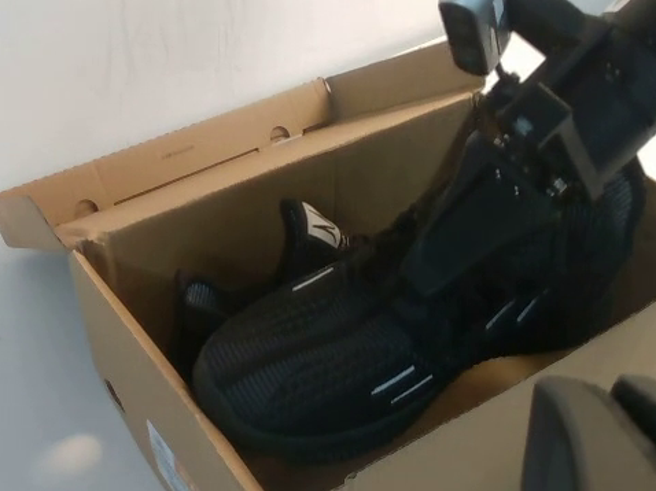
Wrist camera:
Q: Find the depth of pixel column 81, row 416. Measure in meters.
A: 0.517 meters
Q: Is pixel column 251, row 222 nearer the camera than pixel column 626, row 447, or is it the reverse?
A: Pixel column 626, row 447
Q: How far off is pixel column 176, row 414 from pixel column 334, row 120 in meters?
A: 0.435 meters
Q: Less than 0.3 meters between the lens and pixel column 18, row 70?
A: No
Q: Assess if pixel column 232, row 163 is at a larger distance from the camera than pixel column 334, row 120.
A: No
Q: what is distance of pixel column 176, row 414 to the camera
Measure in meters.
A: 0.390 meters
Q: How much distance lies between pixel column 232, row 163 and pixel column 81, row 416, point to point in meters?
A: 0.235 meters
